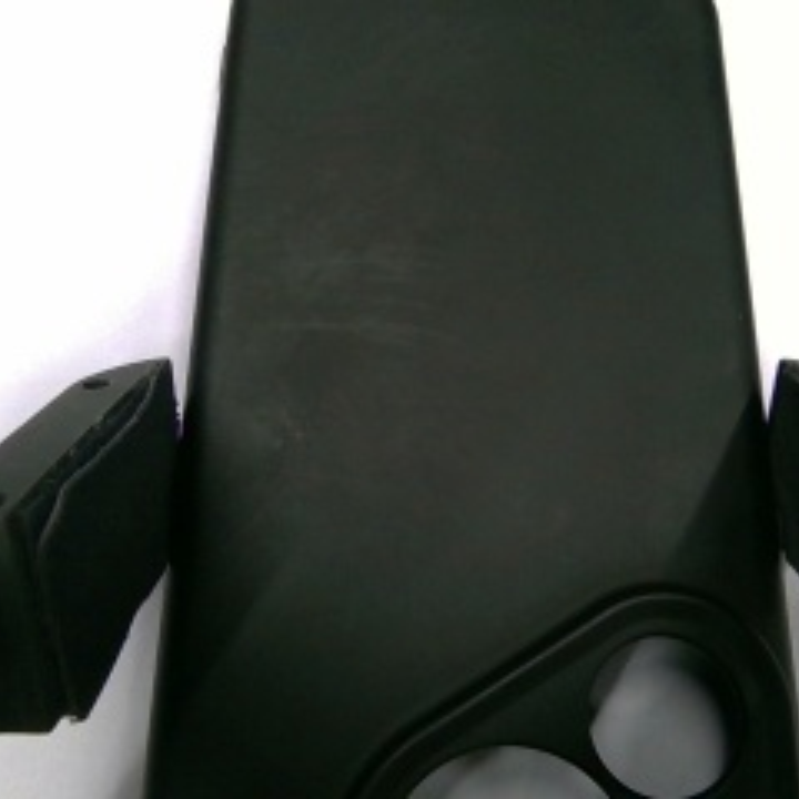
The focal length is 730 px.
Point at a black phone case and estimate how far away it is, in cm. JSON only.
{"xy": [471, 484], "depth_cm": 8.6}
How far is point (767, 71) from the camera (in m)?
0.124
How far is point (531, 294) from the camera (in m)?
0.092
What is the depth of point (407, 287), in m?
0.092
